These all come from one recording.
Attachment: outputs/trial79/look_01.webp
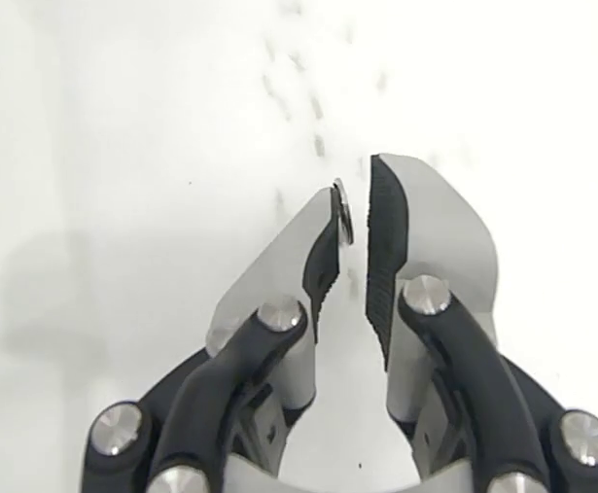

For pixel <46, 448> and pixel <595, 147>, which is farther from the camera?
pixel <595, 147>
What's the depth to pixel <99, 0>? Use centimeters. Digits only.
15.0
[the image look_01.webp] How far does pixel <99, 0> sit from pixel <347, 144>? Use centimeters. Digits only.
9.7
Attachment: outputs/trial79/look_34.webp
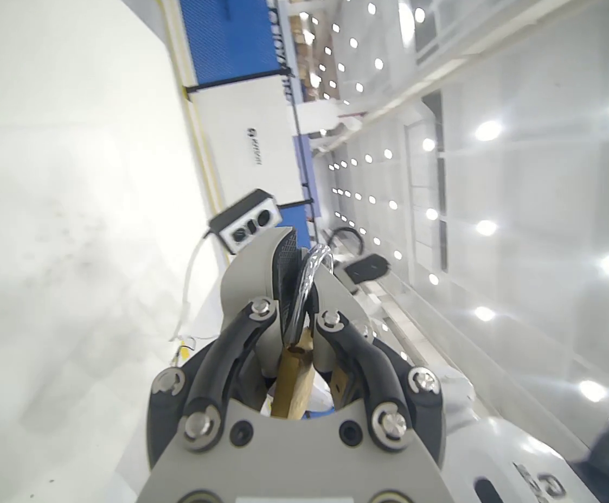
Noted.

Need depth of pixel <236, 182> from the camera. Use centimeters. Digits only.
293.6
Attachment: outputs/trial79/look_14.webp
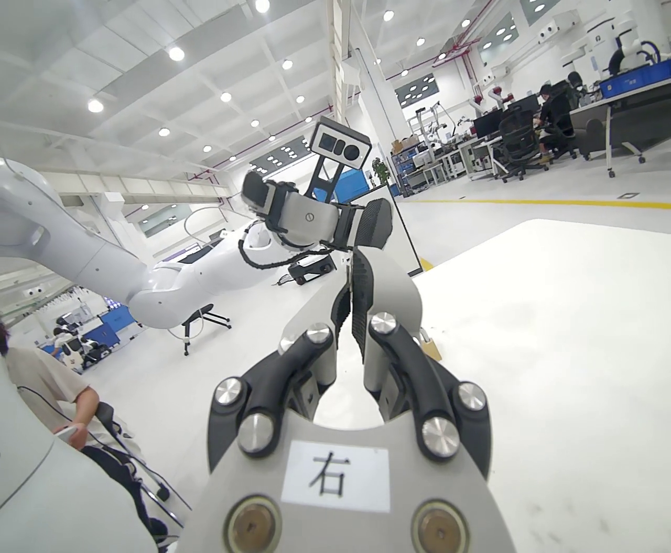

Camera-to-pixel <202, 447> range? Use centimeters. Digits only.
154.9
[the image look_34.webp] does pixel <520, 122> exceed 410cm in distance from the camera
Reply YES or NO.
YES
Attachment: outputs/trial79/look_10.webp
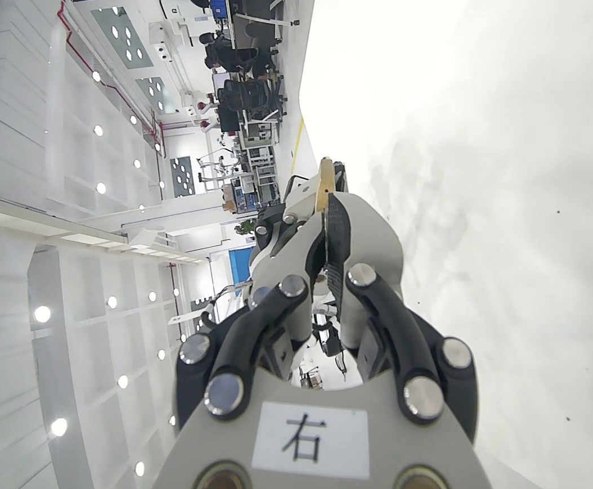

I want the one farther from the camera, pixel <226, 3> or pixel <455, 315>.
pixel <226, 3>
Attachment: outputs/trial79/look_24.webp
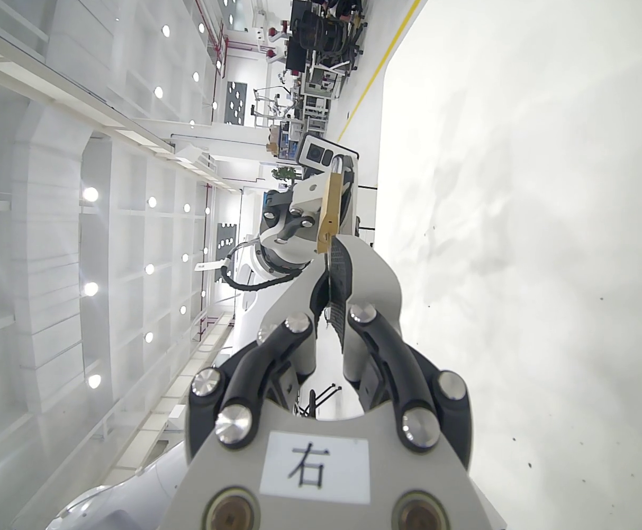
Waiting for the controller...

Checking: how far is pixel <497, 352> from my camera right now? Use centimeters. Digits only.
22.3
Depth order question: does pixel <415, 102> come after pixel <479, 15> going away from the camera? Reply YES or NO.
YES
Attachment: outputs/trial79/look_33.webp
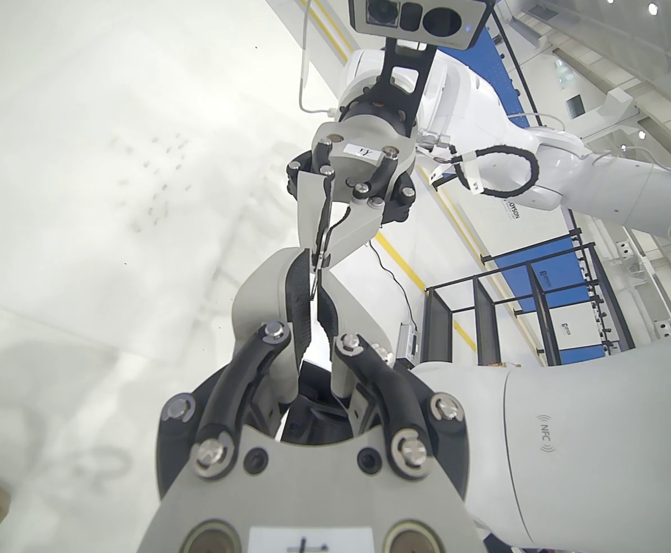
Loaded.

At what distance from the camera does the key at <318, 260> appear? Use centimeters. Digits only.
14.6
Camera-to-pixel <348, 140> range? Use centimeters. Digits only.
18.6
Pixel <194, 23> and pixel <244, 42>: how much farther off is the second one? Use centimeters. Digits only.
6.8
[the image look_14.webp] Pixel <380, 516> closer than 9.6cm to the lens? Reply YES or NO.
YES
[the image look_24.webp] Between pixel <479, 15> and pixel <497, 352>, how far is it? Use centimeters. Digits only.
33.7
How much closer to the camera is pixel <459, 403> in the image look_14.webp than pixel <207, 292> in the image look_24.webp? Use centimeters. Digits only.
634.8
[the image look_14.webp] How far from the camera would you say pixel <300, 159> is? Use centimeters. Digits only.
666.9
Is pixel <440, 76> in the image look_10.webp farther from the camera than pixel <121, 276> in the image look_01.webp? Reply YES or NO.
YES
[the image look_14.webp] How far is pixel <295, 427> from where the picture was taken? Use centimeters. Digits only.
6.5
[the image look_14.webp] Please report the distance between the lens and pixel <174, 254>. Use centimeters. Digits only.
606.6
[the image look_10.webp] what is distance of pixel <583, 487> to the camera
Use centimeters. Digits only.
15.8
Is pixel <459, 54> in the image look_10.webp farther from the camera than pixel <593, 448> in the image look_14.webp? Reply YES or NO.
NO
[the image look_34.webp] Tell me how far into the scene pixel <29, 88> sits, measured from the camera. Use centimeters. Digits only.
21.6
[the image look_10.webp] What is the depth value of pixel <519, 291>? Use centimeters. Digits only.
17.0
